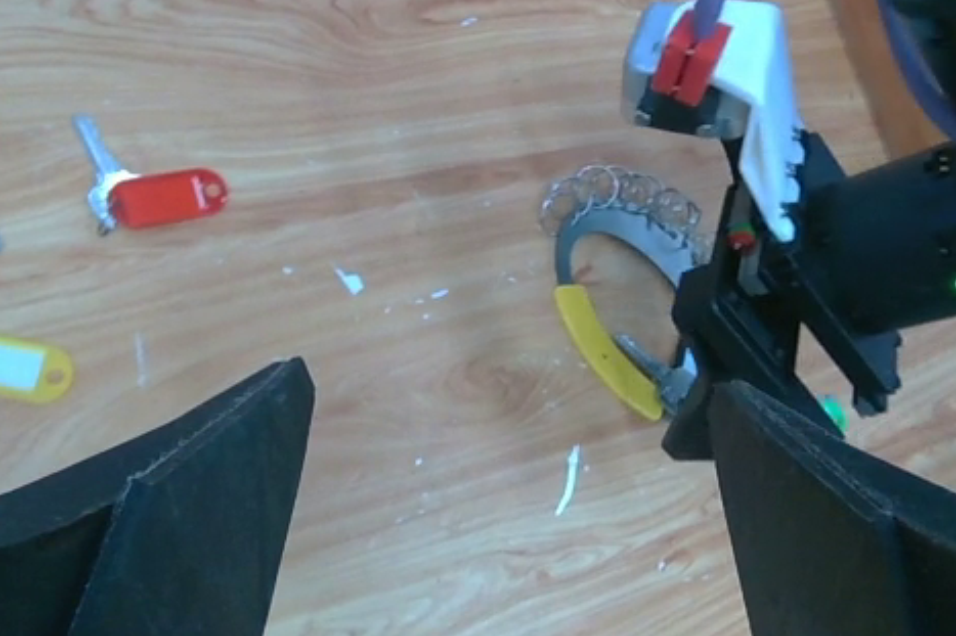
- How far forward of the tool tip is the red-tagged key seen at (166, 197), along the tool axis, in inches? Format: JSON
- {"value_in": 6.5}
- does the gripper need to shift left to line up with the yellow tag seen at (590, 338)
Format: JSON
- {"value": false}
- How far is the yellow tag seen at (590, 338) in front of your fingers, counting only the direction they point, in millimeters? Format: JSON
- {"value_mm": 159}
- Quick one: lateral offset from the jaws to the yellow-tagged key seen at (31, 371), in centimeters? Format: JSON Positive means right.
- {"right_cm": -18.6}
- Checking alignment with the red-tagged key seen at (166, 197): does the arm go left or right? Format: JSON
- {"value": "left"}
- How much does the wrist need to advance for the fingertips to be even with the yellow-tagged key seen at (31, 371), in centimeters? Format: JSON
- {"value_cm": 8.9}
